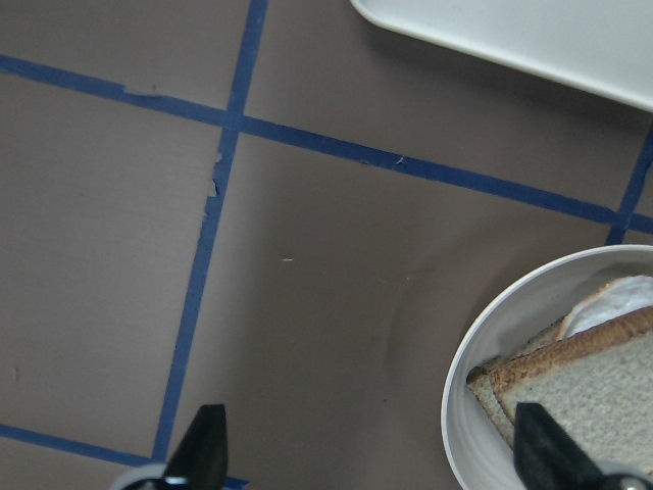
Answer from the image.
- forward reach from the gripper tips to the plate at (543, 296): 0.129 m
- lateral move to align with the plate at (543, 296): 0.116 m to the right
- the bread at (590, 377) sideways correction: 0.130 m to the right
- the bread at (590, 377) distance along gripper axis: 0.098 m
